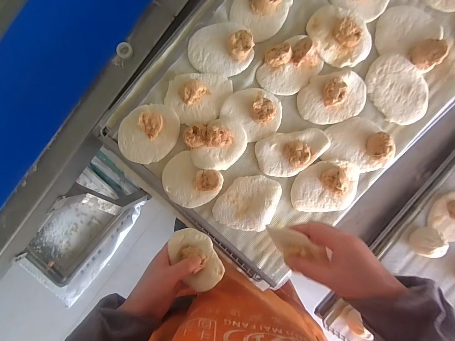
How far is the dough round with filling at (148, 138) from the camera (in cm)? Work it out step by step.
Opposite edges: (117, 134), (179, 134)
Real size ≈ 10.2 cm
Size in the image = 179 - 117 = 62 px
Focal length ≈ 260 px
Depth = focal length · real size / size in the image = 260 · 10.2 / 62 = 42.8 cm
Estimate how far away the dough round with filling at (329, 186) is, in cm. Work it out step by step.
Opposite edges: (291, 186), (357, 186)
Real size ≈ 10.7 cm
Size in the image = 357 - 291 = 66 px
Depth = focal length · real size / size in the image = 260 · 10.7 / 66 = 42.2 cm
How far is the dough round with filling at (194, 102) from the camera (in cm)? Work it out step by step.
Opposite edges: (166, 93), (232, 93)
Real size ≈ 10.7 cm
Size in the image = 232 - 166 = 66 px
Depth = focal length · real size / size in the image = 260 · 10.7 / 66 = 42.2 cm
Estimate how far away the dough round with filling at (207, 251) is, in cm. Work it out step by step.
Opposite edges: (178, 230), (208, 290)
Real size ≈ 11.1 cm
Size in the image = √((208 - 178)² + (290 - 230)²) = 67 px
Depth = focal length · real size / size in the image = 260 · 11.1 / 67 = 43.1 cm
